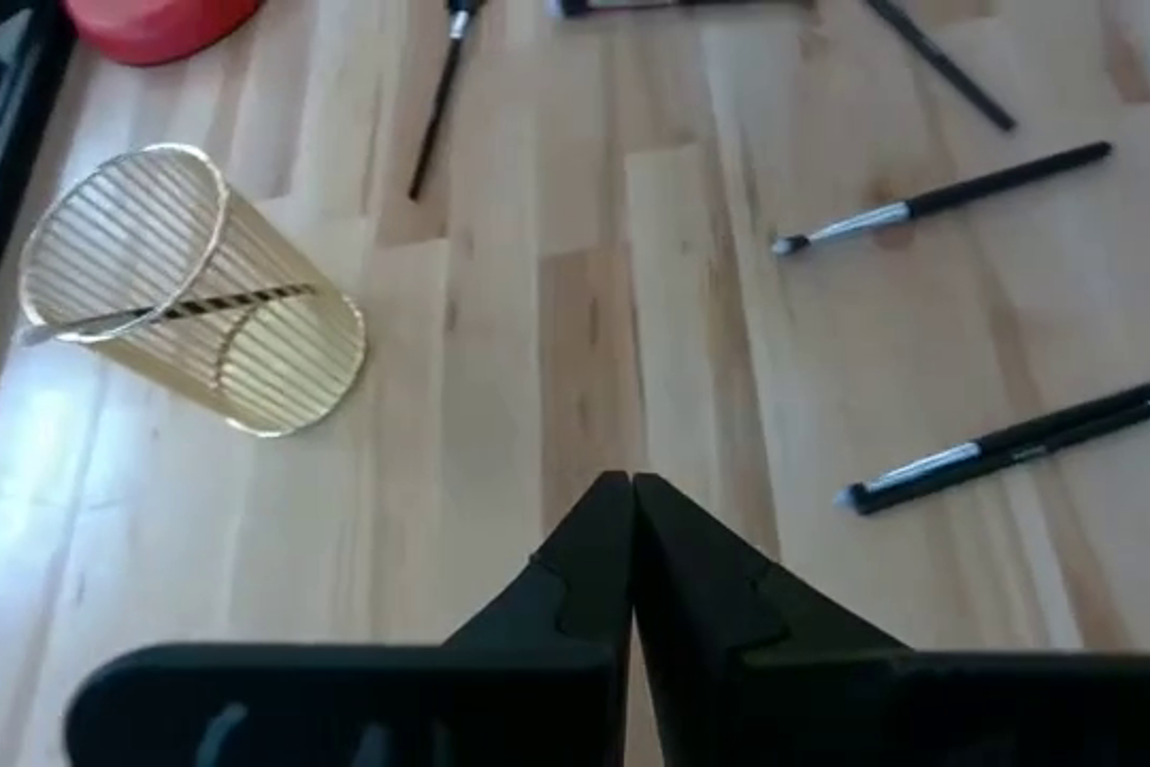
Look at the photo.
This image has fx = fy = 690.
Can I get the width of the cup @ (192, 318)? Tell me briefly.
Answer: To fit around the cup @ (192, 318), the fingers should spread 7.5 cm.
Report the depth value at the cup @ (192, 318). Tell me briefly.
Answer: The cup @ (192, 318) lies at roughly 23.0 cm from the camera.
